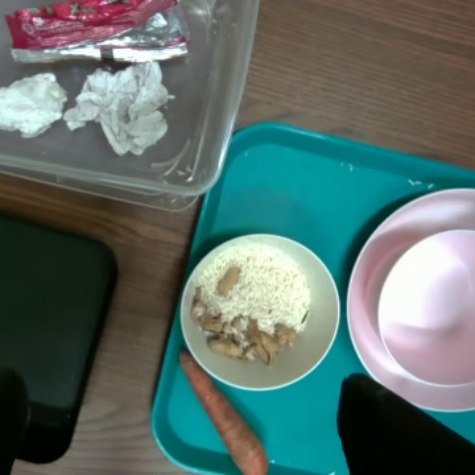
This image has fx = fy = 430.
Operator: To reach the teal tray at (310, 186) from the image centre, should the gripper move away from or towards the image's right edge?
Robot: towards
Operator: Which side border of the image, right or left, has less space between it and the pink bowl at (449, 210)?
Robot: right
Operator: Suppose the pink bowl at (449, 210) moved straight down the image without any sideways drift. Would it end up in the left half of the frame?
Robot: no
